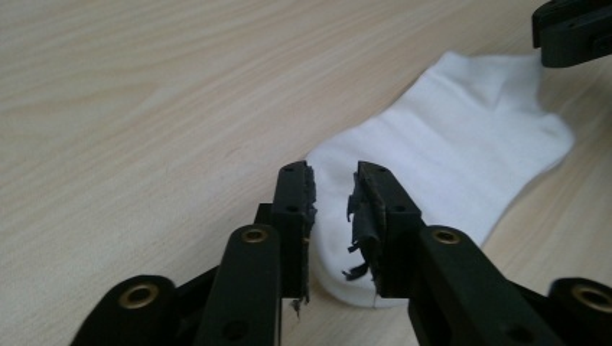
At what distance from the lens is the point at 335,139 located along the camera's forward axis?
0.551ft

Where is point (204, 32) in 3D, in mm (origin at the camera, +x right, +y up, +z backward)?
(-64, 89, -196)

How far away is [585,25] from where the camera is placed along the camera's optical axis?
0.16 m

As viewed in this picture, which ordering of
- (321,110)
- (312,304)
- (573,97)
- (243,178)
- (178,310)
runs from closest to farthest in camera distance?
(178,310) < (312,304) < (243,178) < (321,110) < (573,97)

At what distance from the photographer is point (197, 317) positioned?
65mm

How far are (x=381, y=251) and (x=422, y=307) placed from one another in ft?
0.05

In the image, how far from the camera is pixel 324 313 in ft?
0.41

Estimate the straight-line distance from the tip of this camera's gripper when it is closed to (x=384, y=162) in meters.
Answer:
0.06

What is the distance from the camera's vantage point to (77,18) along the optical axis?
0.18 meters

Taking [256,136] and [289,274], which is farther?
[256,136]

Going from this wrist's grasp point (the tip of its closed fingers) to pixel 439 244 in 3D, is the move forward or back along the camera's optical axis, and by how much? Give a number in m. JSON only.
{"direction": "back", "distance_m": 0.045}

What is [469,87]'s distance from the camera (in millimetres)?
201

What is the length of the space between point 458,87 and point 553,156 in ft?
0.23

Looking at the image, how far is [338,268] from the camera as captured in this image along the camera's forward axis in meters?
0.12

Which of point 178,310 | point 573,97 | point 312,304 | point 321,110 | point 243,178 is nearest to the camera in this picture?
point 178,310

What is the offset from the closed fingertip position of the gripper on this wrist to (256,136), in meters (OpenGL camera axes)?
(-0.035, 0.027, -0.049)

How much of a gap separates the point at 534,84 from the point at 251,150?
202mm

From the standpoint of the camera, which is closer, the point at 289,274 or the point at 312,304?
the point at 289,274

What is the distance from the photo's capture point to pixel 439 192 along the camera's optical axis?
0.540 ft

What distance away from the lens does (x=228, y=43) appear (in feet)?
0.64

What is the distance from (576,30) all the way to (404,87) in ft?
0.29

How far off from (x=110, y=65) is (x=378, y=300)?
18.1 cm

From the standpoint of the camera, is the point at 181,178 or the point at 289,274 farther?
the point at 181,178

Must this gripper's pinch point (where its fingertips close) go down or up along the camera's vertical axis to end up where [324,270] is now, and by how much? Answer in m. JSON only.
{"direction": "down", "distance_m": 0.030}

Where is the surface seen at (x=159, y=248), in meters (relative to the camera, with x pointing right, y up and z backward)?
(-0.060, -0.031, -0.127)

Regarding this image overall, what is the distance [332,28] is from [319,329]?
0.19 metres

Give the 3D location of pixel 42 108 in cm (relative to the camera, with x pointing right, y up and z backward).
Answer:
(-12.7, 3.1, -15.0)
